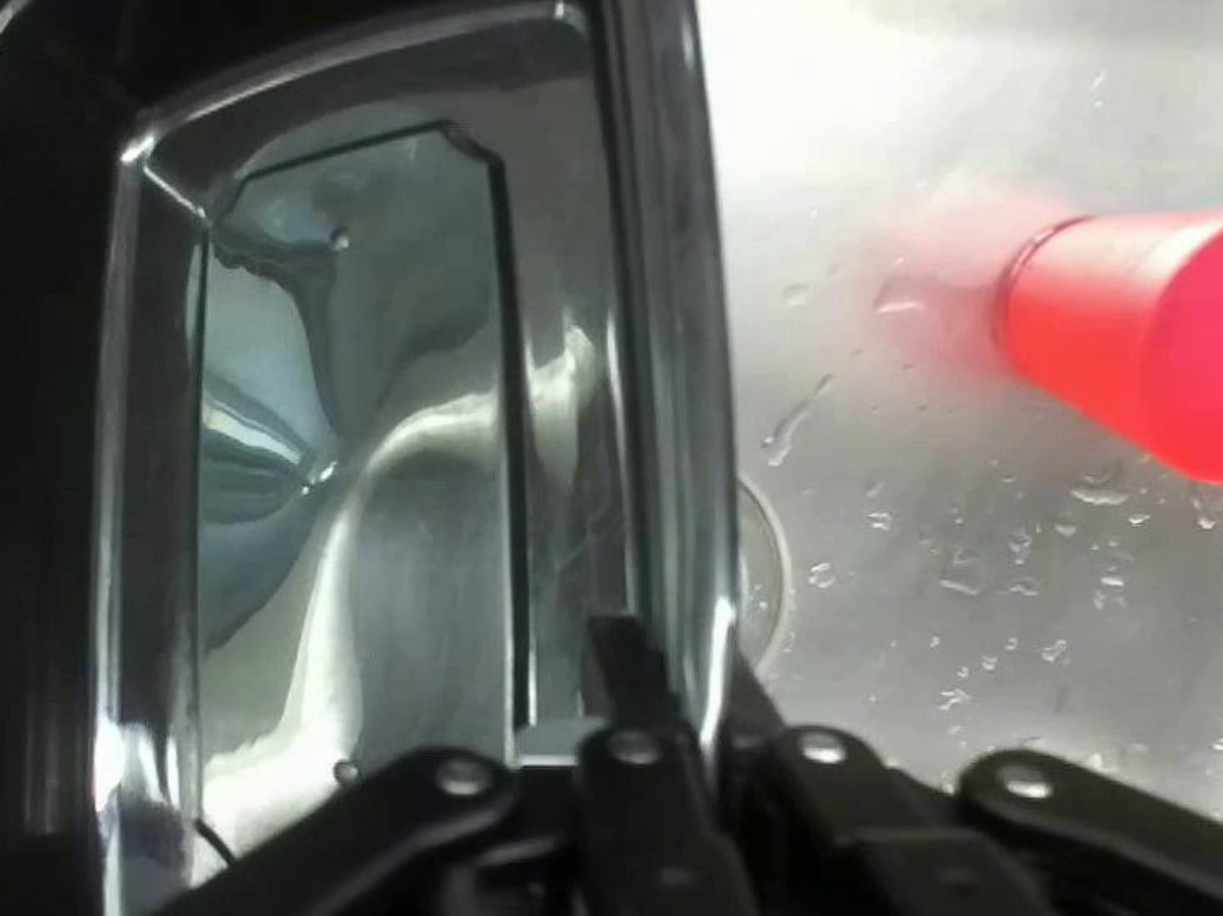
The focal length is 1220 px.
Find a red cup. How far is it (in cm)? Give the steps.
Pixel: (1198, 318)
Edge pixels: (1196, 212), (1196, 478)
Size in pixels = 478 - 212 = 266 px
Actual size ~ 7.3 cm
Distance = focal length * actual size / size in pixels = 1220 * 7.3 / 266 = 33.5 cm
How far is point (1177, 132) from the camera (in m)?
0.380
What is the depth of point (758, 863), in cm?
13.2
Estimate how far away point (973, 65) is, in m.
0.367
